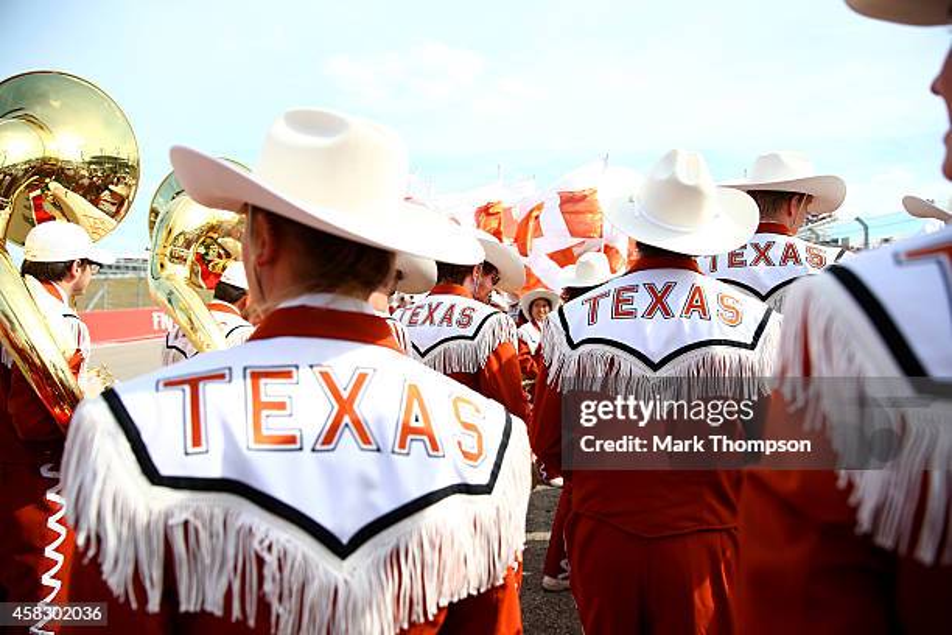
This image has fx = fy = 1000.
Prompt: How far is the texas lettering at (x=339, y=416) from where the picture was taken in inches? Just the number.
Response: 41.3

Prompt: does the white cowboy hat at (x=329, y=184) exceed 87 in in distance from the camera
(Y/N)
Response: N

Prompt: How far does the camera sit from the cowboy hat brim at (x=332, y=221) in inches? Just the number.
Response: 41.7

